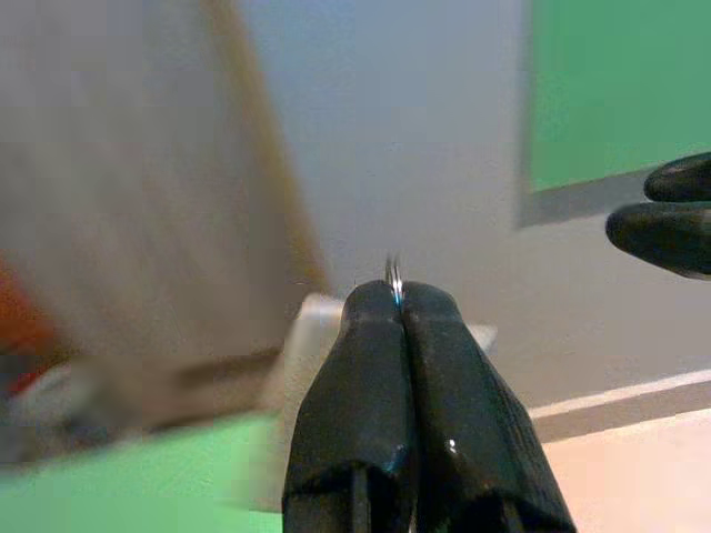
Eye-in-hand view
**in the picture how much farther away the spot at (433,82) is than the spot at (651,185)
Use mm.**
317

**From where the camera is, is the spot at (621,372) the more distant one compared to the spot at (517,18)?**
Yes

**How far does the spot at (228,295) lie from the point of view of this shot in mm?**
803

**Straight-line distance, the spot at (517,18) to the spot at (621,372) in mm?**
658

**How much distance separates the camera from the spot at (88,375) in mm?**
901

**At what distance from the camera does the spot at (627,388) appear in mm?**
856

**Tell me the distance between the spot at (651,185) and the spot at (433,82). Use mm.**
362

